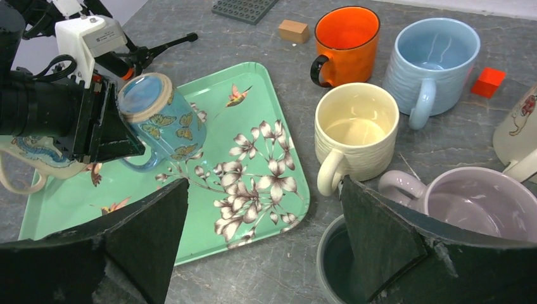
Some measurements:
With 12 o'clock as straight ahead, which is closer to the direction of the glossy handle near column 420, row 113 for a viewer in front of the camera looking back at it: 3 o'clock or 9 o'clock? -> 9 o'clock
From which side of the photo should a sideways-moving cover start so that the cream mug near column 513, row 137 stays visible longer than the glossy handle, left or right? -> left
